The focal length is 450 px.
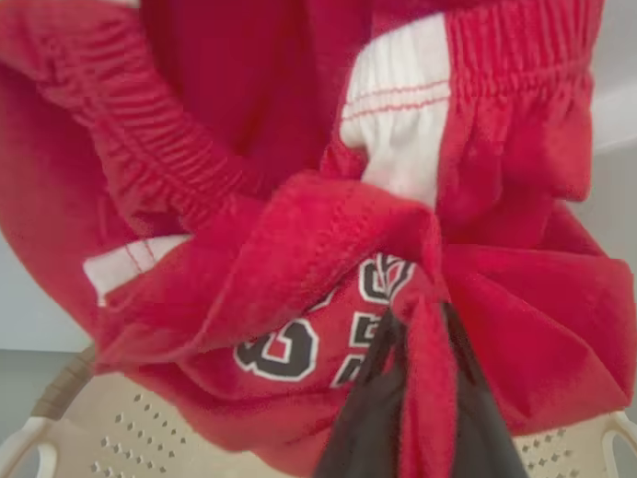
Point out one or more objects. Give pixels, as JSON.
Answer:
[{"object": "fabric", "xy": [345, 224]}]

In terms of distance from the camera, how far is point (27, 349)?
1.239ft

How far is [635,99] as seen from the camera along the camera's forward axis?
13.7 centimetres

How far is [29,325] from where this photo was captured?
33.6cm

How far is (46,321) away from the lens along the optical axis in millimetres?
330
